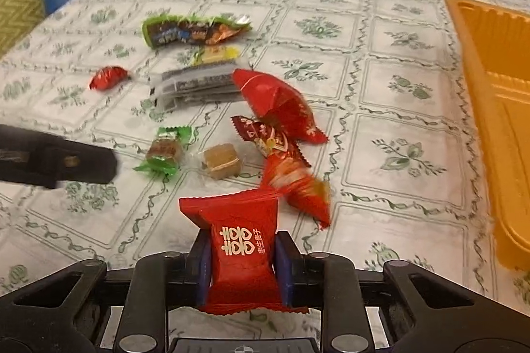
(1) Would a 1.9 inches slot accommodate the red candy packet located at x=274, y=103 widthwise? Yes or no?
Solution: yes
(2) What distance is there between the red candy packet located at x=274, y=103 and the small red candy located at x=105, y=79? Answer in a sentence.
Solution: Going straight from the red candy packet located at x=274, y=103 to the small red candy located at x=105, y=79 covers 7.1 inches.
